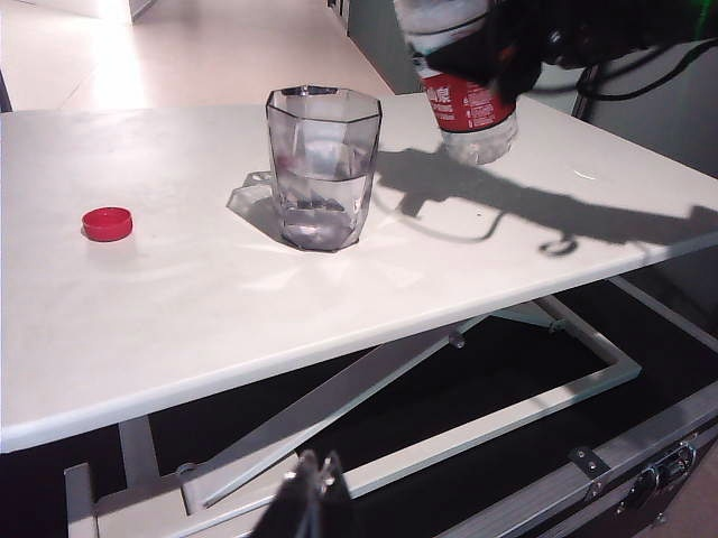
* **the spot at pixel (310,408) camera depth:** 0.494m.
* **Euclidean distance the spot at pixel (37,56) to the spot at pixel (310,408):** 3.959m.
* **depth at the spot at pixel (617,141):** 0.666m.
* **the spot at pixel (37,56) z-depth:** 3.414m.
